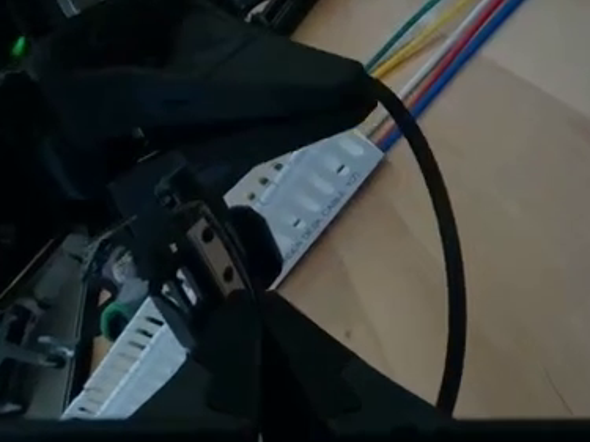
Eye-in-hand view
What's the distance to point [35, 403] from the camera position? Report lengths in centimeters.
The distance from the camera to point [35, 403] is 302.4 centimeters.

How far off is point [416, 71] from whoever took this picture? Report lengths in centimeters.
Measured from the camera, point [416, 71] is 33.3 centimeters away.

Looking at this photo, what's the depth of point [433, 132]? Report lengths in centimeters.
The depth of point [433, 132] is 29.5 centimeters.

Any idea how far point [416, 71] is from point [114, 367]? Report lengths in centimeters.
The distance from point [416, 71] to point [114, 367] is 31.0 centimeters.

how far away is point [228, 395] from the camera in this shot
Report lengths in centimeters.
Looking through the camera, point [228, 395] is about 6.2 centimeters away.

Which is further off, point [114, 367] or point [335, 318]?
For point [114, 367] versus point [335, 318], the deeper object is point [114, 367].

